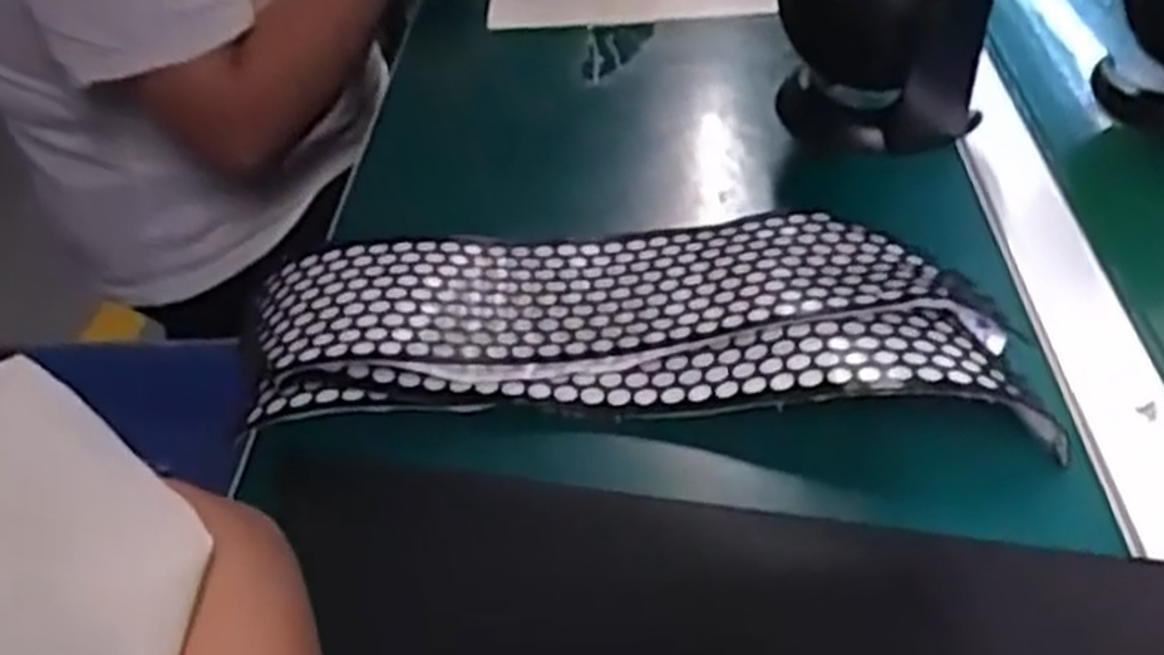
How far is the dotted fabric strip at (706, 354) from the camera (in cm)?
47.6
